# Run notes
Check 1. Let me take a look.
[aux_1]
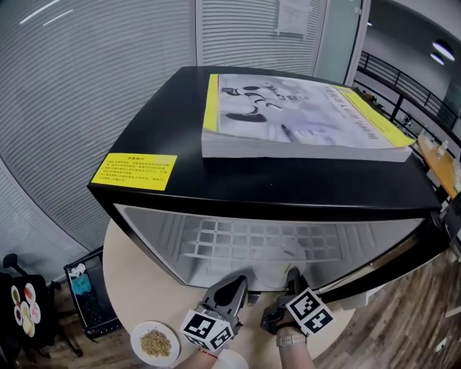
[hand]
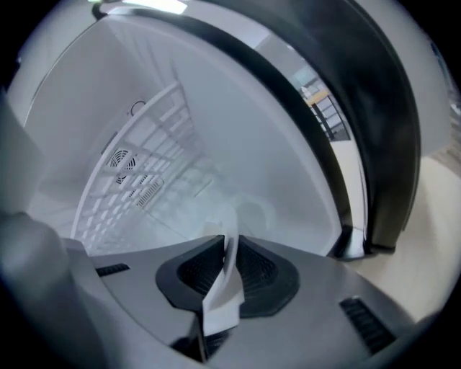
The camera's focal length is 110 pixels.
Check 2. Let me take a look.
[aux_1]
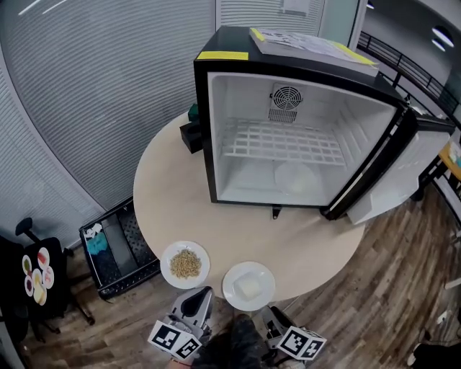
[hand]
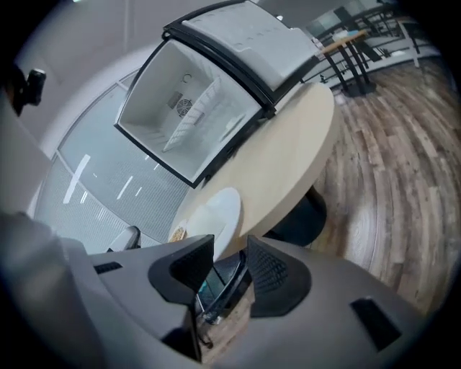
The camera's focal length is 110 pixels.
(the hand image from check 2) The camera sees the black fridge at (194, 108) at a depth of 34.9 cm.
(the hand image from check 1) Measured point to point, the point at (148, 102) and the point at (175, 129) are 5.7 cm apart.
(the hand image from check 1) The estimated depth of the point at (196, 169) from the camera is 23.6 cm.
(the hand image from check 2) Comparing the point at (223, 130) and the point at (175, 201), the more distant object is the point at (175, 201).
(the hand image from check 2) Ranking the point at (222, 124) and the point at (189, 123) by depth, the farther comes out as the point at (222, 124).
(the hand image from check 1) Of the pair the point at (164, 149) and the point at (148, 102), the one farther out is the point at (164, 149).
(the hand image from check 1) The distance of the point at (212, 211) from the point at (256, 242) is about 17.5 cm.
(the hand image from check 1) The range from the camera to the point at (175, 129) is 11.8 cm.
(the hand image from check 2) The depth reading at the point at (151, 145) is 37.3 cm.
